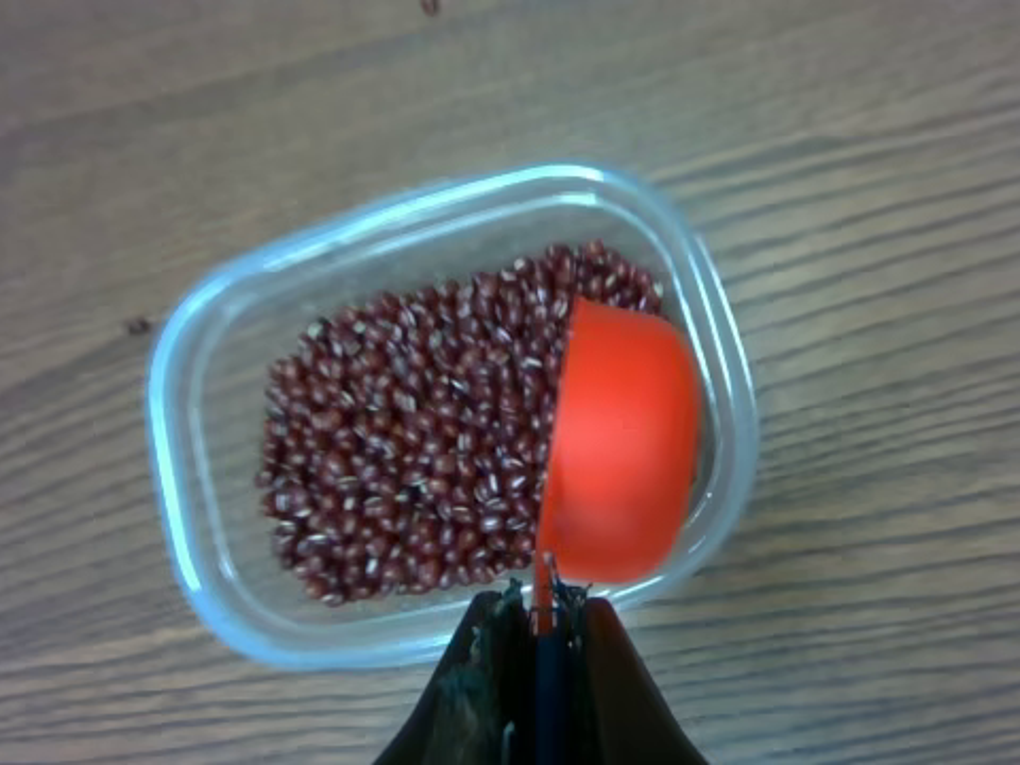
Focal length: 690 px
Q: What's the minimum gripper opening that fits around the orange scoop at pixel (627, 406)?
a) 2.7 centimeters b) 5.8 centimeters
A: a
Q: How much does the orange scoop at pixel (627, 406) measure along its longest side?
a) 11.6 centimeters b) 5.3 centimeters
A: b
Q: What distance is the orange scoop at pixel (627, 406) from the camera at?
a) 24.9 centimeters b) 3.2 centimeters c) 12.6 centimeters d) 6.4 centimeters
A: c
